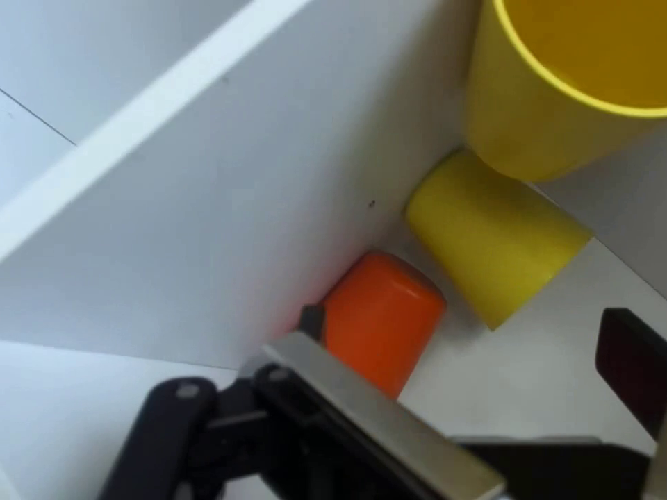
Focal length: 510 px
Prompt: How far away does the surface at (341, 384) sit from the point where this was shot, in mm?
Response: Estimated at 100 millimetres.

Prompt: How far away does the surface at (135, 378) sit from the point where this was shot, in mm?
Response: Estimated at 164 millimetres.

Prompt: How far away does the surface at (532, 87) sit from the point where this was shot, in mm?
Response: Estimated at 145 millimetres.

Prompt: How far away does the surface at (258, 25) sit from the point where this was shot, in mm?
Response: Estimated at 114 millimetres.

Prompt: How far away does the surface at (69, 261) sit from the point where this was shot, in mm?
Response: Estimated at 122 millimetres.

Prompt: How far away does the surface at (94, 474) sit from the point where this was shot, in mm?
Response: Estimated at 117 millimetres.

